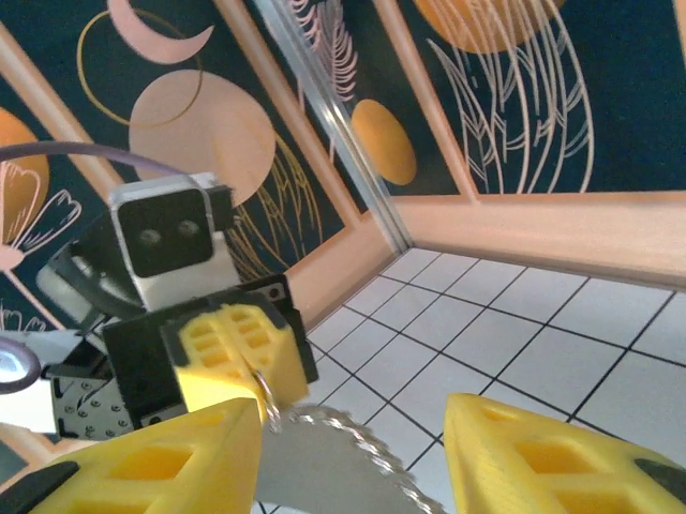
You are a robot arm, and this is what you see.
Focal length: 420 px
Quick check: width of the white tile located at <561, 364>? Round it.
9 cm
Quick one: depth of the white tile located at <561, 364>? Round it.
47 cm
